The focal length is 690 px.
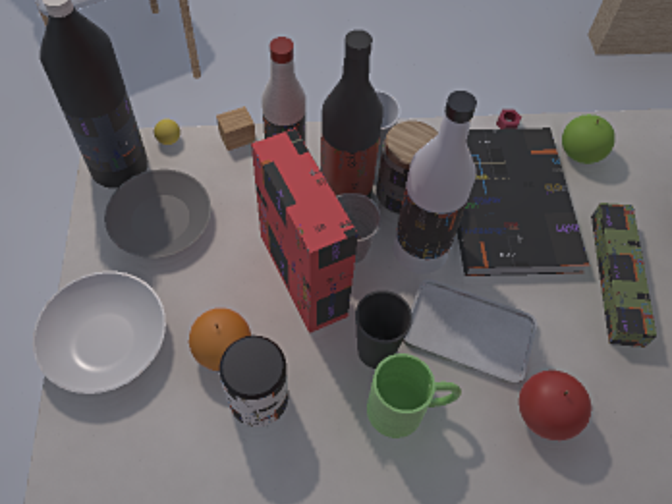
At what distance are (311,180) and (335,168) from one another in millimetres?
139

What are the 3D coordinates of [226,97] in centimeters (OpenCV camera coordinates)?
(-37.2, -52.8, 232.2)

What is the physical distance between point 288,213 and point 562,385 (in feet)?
1.204

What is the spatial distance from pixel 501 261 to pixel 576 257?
10.2 centimetres

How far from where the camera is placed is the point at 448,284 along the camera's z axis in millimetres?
942

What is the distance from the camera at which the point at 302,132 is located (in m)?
0.956

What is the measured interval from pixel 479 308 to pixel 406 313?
6.10 inches

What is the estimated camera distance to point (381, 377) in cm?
82.4

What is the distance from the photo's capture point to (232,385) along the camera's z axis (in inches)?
29.36

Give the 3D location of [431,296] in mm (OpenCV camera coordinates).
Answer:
(127, 58, 929)

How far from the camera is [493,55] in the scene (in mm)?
2464

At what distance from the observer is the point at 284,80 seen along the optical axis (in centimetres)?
86.9

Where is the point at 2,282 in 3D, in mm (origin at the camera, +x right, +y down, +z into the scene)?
(-955, 89, 1940)

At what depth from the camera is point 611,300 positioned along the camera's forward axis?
2.988 ft

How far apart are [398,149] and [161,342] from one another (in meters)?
0.390

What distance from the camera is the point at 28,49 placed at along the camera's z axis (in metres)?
2.406

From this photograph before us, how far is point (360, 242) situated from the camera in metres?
0.882
